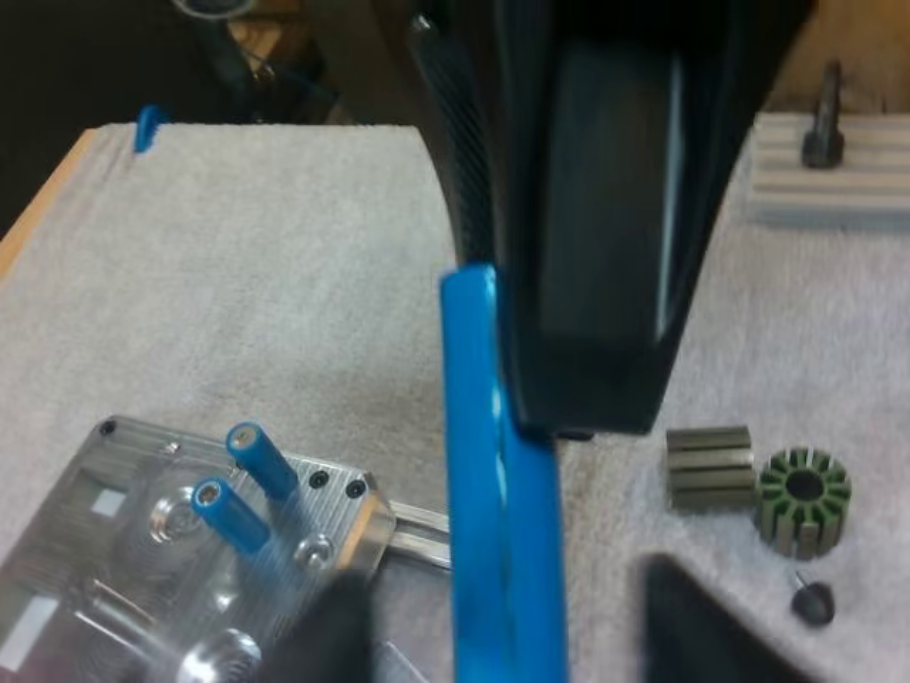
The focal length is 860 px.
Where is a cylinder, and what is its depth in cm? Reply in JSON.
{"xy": [233, 518], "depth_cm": 40.3}
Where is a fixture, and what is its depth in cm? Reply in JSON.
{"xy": [127, 596], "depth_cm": 42.5}
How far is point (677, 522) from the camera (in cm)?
44.6
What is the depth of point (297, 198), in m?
0.670
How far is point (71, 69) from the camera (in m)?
1.115
